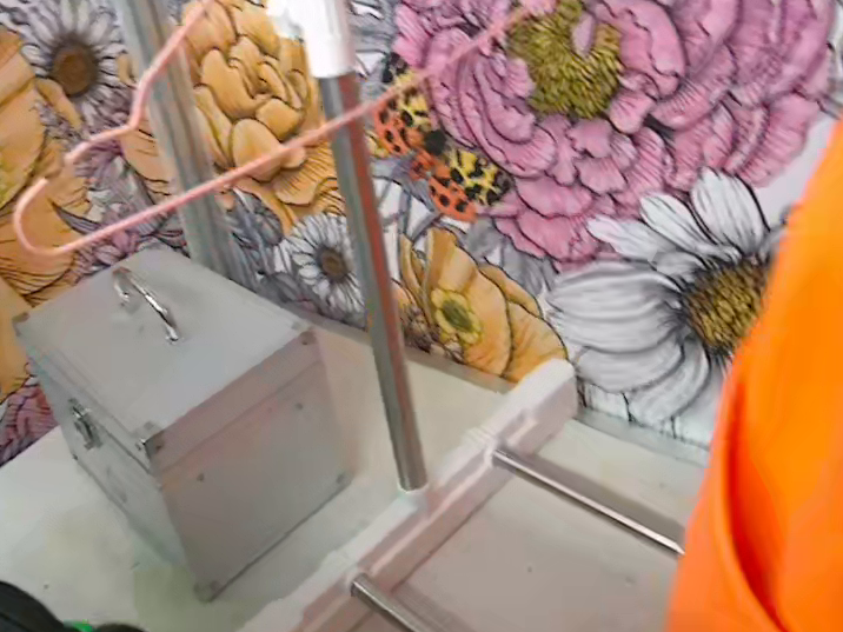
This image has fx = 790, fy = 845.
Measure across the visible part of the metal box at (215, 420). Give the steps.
True size ≈ 27.8 cm
Edges: (94, 274), (299, 522)
Size in pixels = √((299 - 94)² + (522 - 274)²) = 322 px
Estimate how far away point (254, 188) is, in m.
0.929
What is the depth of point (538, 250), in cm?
69.8
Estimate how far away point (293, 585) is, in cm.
62.3
